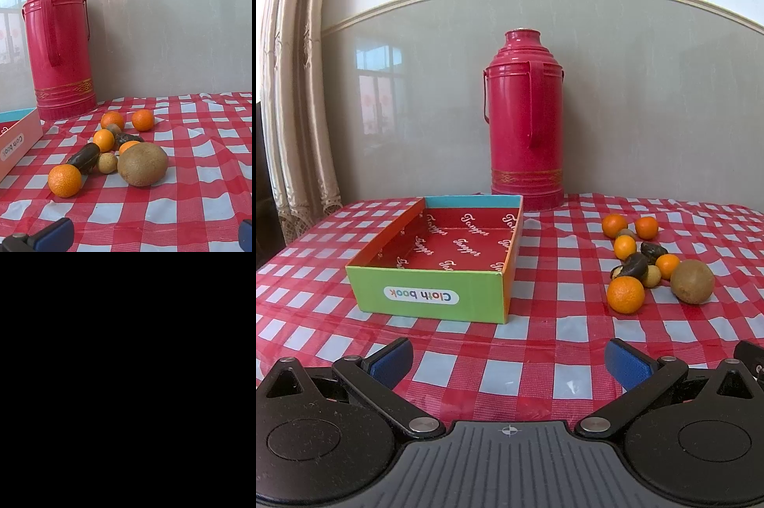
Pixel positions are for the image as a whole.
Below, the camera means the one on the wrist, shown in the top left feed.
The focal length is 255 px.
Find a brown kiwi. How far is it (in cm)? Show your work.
Pixel: (142, 164)
Opposite edges: (117, 161), (168, 167)
Span in pixels = √((168 − 117)² + (167 − 161)²) = 51 px
Physical span ≈ 5.7 cm
Depth = focal length × physical span ÷ span in pixels = 255 × 5.7 ÷ 51 = 28.5 cm
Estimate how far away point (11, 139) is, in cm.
34.3
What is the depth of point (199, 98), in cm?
59.9
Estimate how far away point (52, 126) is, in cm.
49.8
